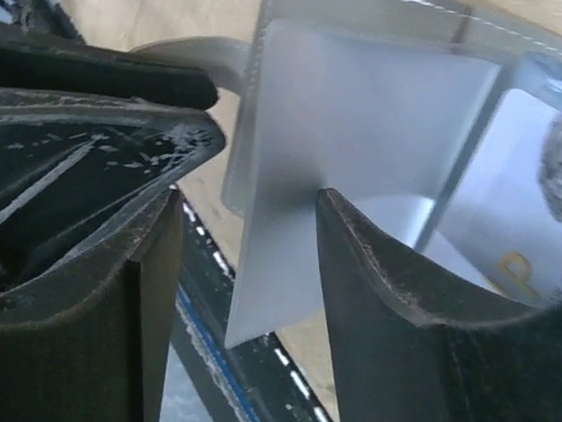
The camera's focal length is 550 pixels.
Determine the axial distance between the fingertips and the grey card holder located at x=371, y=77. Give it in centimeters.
1.0 centimeters
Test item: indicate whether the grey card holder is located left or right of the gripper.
right
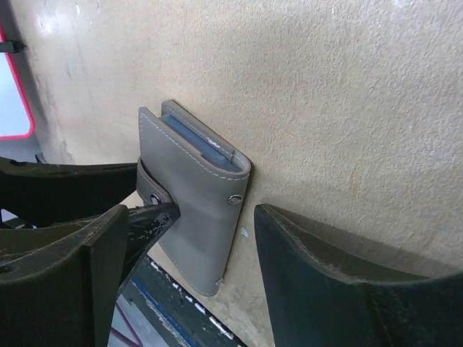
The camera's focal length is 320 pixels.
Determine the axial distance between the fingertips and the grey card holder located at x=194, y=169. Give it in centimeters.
2.0 centimeters
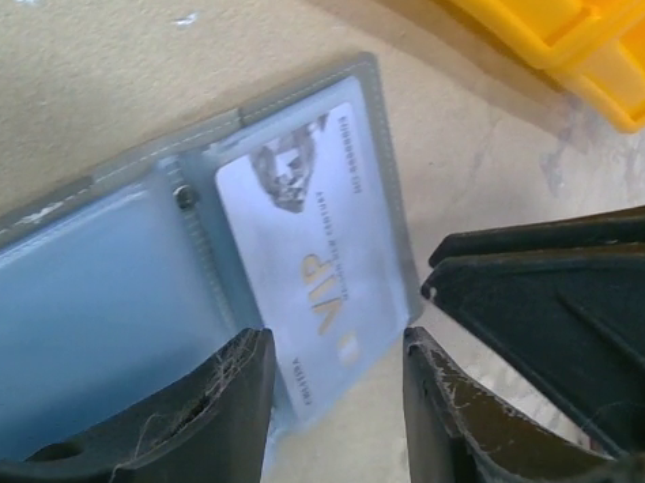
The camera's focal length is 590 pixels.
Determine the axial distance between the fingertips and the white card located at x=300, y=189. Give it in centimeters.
4.0 centimeters
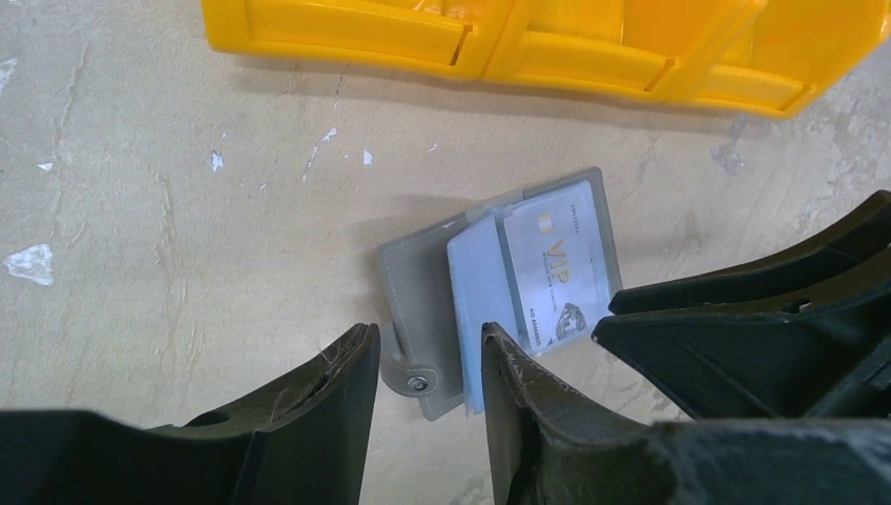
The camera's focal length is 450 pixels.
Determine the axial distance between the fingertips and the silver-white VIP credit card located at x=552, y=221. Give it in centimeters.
11.6 centimeters
